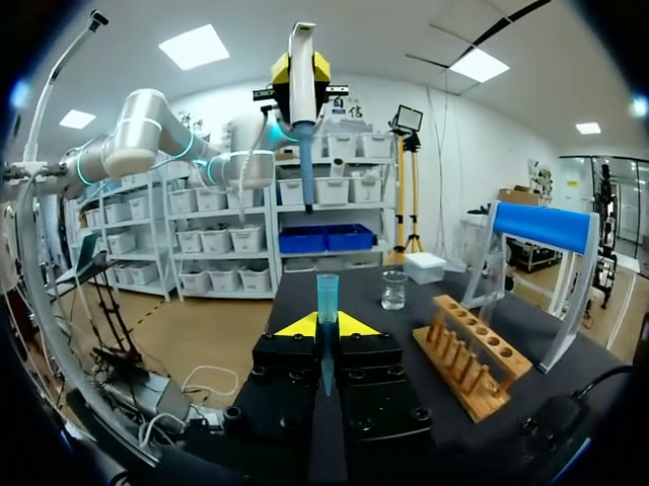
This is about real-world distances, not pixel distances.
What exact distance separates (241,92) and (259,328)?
2662 millimetres

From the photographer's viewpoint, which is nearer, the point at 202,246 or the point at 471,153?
the point at 202,246

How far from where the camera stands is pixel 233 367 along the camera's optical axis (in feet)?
3.659

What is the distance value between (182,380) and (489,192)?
409.6 cm

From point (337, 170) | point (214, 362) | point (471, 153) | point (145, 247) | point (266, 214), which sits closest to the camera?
point (214, 362)

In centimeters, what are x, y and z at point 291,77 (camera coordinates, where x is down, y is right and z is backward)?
(-16.4, -3.8, -17.4)

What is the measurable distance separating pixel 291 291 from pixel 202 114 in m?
2.705

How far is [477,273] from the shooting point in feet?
1.386

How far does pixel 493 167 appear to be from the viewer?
249.6 centimetres

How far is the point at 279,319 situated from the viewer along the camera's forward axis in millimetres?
471

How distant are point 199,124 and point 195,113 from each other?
19.6 cm

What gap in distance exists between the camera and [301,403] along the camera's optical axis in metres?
0.065

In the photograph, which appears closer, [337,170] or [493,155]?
[337,170]

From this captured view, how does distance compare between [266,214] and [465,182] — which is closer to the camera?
[266,214]

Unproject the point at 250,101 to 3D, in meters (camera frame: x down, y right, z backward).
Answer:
(-1.642, -0.947, -2.111)

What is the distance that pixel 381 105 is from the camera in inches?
88.25

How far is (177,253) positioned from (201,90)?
7.048 feet

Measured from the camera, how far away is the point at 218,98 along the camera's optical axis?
2052 mm

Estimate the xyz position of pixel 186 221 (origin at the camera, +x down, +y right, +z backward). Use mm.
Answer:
(-188, -1776, -2238)

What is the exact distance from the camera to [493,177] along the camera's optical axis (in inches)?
99.26

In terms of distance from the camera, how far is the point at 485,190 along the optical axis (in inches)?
100.13

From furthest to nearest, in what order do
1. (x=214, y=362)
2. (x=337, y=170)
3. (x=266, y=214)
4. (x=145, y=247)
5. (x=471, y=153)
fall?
(x=471, y=153), (x=145, y=247), (x=266, y=214), (x=337, y=170), (x=214, y=362)

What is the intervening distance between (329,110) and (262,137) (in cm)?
219.5
